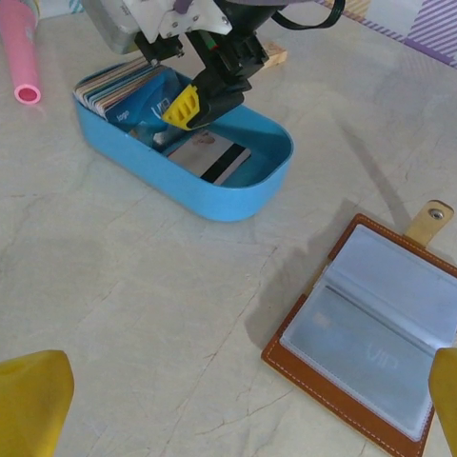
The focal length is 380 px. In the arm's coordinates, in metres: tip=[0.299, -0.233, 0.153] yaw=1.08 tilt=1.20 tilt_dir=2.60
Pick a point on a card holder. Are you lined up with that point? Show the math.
Card holder: at (376, 333)
Going straight down, the gripper lands: below the picture
Gap right in the picture ~ 0.103 m
Gap up in the picture ~ 0.077 m
Picture right, in the arm's axes = (cos(yaw), sin(yaw)) = (cos(1.08), sin(1.08)) = (0.471, 0.882)
Picture up, in the arm's axes = (-sin(yaw), cos(yaw)) = (-0.882, 0.471)
Move = gap right * picture right + gap up * picture up = 0.103 * (0.471, 0.882) + 0.077 * (-0.882, 0.471) = (-0.019, 0.127) m
New position = tip + move = (0.299, -0.233) + (-0.019, 0.127) = (0.280, -0.106) m
Distance to move = sqrt((-0.019)**2 + 0.127**2) = 0.128 m
Lined up (within 0.02 m)? 0.128 >= 0.02, so no
